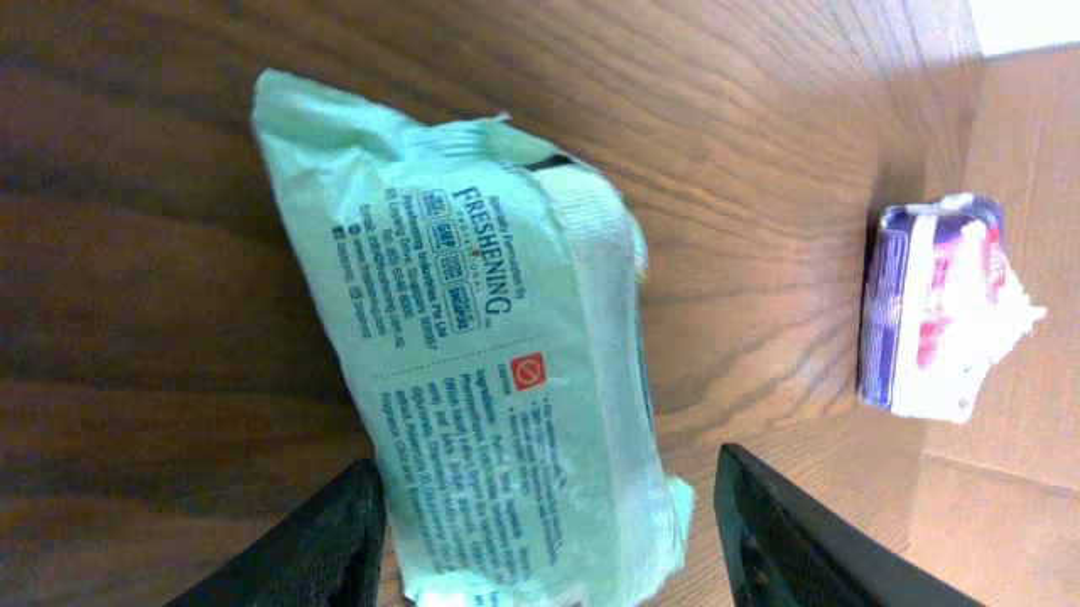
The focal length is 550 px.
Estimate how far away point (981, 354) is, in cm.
31.1
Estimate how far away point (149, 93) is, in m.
0.077
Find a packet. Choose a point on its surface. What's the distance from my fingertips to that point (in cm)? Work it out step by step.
Where the fingertips would meet: pixel (533, 502), depth ≈ 9.5 cm
Packet: pixel (950, 312), depth ≈ 30.4 cm
Ahead = object depth - fingertip depth = 30.4 - 9.5 = 20.9 cm
Right of the fingertips ≈ 23.4 cm
Down from the fingertips ≈ -2.8 cm
Straight-line distance = sqrt(ahead^2 + right^2 + down^2) = sqrt(20.9^2 + 23.4^2 + (-2.8)^2) = 31.5 cm
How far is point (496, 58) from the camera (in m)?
0.119
